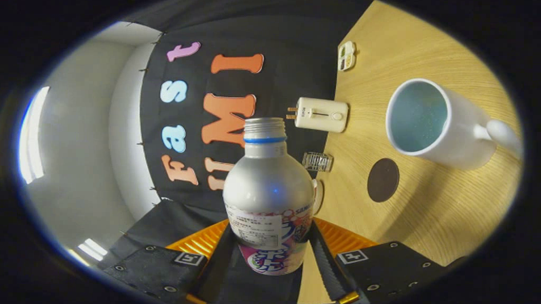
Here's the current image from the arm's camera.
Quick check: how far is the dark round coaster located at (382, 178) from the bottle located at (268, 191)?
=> around 19.5 centimeters
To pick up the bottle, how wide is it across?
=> around 5.7 centimeters
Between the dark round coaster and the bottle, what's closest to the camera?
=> the bottle
